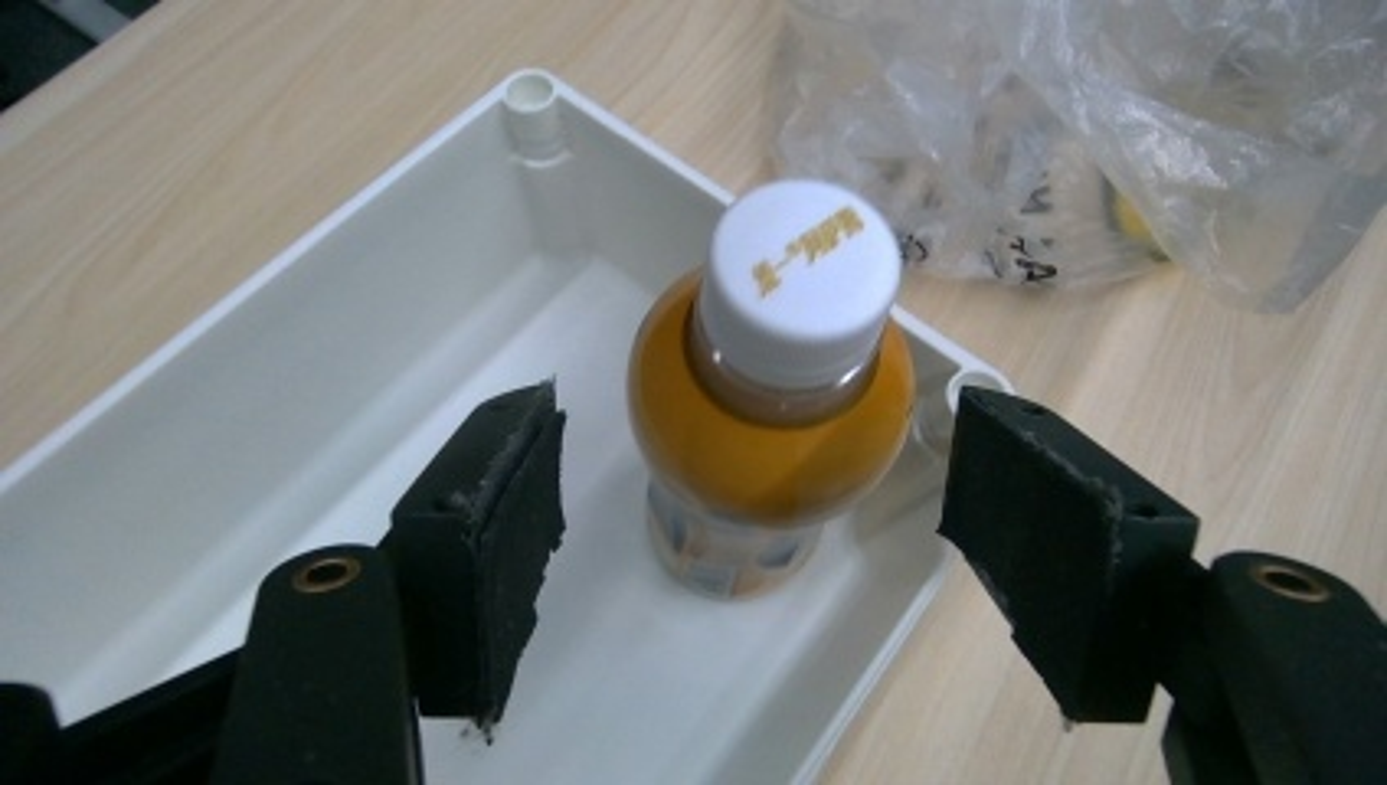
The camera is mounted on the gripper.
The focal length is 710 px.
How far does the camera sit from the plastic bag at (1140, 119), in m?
roughly 0.218 m

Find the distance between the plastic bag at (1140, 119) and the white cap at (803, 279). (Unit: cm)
roughly 17.8 cm

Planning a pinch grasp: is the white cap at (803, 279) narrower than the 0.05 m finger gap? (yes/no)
yes

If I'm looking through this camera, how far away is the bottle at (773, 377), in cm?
roughly 11.5 cm

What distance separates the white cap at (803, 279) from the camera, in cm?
roughly 10.8 cm

